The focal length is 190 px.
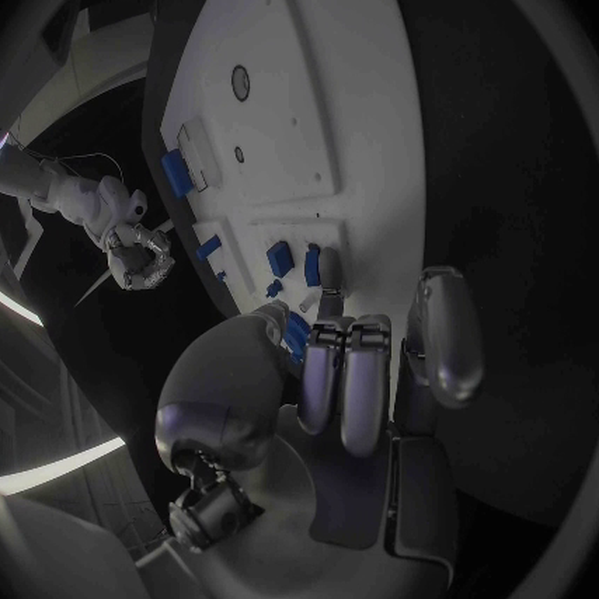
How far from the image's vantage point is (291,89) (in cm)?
7.8

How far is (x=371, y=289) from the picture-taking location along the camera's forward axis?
0.424 feet

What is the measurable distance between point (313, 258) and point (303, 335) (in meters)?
0.106

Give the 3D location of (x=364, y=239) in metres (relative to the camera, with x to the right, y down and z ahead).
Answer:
(0.040, -0.030, 0.113)

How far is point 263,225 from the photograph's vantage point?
0.544ft

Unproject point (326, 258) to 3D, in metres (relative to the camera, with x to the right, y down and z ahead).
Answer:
(0.017, -0.021, 0.121)

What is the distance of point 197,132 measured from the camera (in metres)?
0.153

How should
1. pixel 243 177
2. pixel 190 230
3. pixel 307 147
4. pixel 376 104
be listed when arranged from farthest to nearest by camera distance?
pixel 190 230
pixel 243 177
pixel 307 147
pixel 376 104

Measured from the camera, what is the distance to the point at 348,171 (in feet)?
0.314

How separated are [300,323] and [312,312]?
25 mm

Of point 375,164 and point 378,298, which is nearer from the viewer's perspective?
point 375,164

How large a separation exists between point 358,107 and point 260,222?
0.121 metres

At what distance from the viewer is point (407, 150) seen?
68 mm

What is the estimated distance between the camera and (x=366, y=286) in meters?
0.131

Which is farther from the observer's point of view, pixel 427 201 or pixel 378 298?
pixel 378 298

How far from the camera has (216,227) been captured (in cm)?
23.8

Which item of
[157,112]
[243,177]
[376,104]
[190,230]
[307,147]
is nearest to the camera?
[376,104]

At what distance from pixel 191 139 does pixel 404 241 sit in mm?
209

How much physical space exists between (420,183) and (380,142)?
0.024 m

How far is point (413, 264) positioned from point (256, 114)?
124mm

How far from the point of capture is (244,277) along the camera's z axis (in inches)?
10.40

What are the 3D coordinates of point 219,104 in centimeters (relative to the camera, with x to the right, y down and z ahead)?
(-6.4, -12.8, 11.6)

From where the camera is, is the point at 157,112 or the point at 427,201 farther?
the point at 157,112
